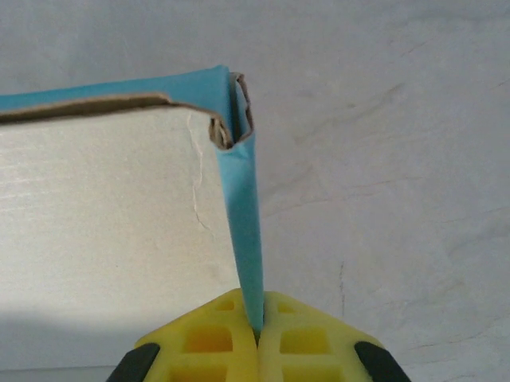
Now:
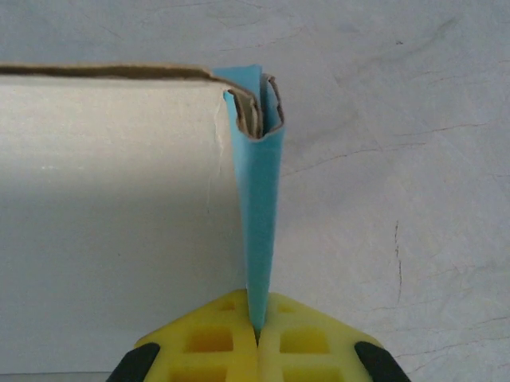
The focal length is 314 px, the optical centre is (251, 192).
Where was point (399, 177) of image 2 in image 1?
[346, 224]
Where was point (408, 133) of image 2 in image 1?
[356, 185]
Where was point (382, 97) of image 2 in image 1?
[334, 154]
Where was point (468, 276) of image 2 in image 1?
[403, 309]
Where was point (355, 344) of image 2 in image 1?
on the gripper
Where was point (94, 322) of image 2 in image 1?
[83, 343]
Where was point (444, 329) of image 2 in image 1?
hidden
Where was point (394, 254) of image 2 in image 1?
[339, 289]
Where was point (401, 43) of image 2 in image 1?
[353, 106]
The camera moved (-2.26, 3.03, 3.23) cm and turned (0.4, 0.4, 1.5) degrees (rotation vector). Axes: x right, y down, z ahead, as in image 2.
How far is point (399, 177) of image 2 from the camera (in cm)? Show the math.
Same point in image 1: (346, 224)
Lens distortion: small
Corrected for the turn = (346, 224) rotated by (-0.4, -0.4, -1.5) degrees = (345, 224)
Parallax in x = 345 - 399 = -54 px
Pixels from centre = 345 - 251 = 94 px
Depth = (focal length * move right - pixels from centre * move ahead) / parallax = (314 * (-2.26) - 94 * 3.23) / (-54) = (-709.64 - 303.62) / (-54) = -1013.26 / (-54) = 18.8 cm
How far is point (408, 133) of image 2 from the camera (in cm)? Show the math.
Same point in image 1: (356, 185)
Lens distortion: small
Corrected for the turn = (356, 185) rotated by (-0.4, -0.4, -1.5) degrees = (353, 184)
Parallax in x = 353 - 408 = -55 px
Pixels from centre = 353 - 251 = 102 px
Depth = (focal length * move right - pixels from centre * move ahead) / parallax = (314 * (-2.26) - 102 * 3.23) / (-55) = (-709.64 - 329.46) / (-55) = -1039.1 / (-55) = 18.9 cm
